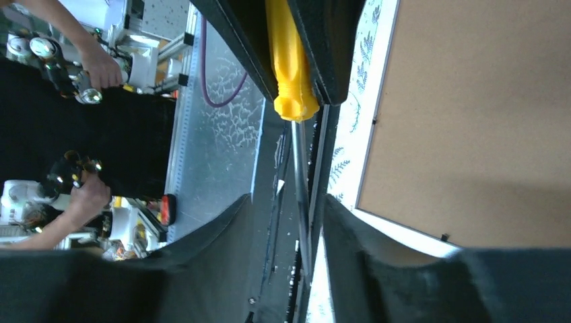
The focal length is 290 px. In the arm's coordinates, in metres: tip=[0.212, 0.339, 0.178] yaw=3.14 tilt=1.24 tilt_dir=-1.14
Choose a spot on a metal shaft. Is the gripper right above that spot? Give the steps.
Metal shaft: at (298, 130)
Spot straight below the gripper: (427, 203)
Error right in the image ≈ 0.034 m (measured in the arm's xy plane; from this camera angle, the point appears left of the landing spot)
Error up in the image ≈ 0.026 m
Image right, in the arm's axes = (cos(yaw), sin(yaw)) = (cos(3.14), sin(3.14)) = (-1.000, 0.002)
Image up, in the arm's axes = (-sin(yaw), cos(yaw)) = (-0.002, -1.000)
Move = error right · image right + error up · image up = 0.034 · (-1.000, 0.002) + 0.026 · (-0.002, -1.000) = (-0.034, -0.026) m
Goal = tip + move = (0.212, 0.339) + (-0.034, -0.026) = (0.178, 0.313) m
Length of the move = √((-0.034)² + (-0.026)²) = 0.043 m
Lined up (within 0.02 m)? 0.043 ≥ 0.02, so no
